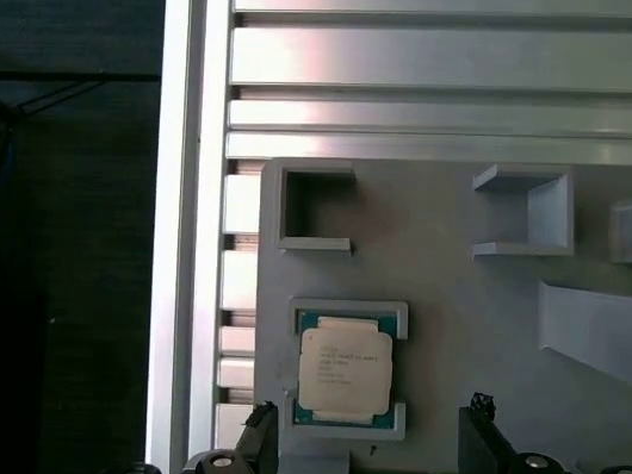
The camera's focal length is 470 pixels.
Prompt: Depth reading at pixel x=140, y=255? Reply in plain English.
Response: The range from the camera to pixel x=140, y=255 is 1.128 m.

Prompt: Is the cpu @ x=344, y=370 more distant from the camera than 0.4 m?
Response: No

Prompt: Guess how far pixel x=421, y=26 is from the lens. Reply in plain English.
Response: The estimated depth of pixel x=421, y=26 from the camera is 0.249 m.

Prompt: camera to pixel x=183, y=374 distance pls
Reply in plain English.
Response: Measured from the camera, pixel x=183, y=374 is 0.252 m away.

Prompt: Work out how far pixel x=440, y=328 is from the camera's viewpoint. Reply in plain English.
Response: The depth at pixel x=440, y=328 is 0.233 m.

Prompt: Report the point-to-point distance between the cpu @ x=344, y=370 and pixel x=183, y=374. Reply in plain English.
Response: The segment joining the cpu @ x=344, y=370 and pixel x=183, y=374 has a length of 0.089 m.

Prompt: What distance separates pixel x=611, y=79 from the camera? Reply in plain English.
Response: Pixel x=611, y=79 is at a depth of 0.235 m.

Prompt: what depth is pixel x=394, y=85 at
Reply in plain English.
Response: The z-distance from the camera to pixel x=394, y=85 is 0.245 m.

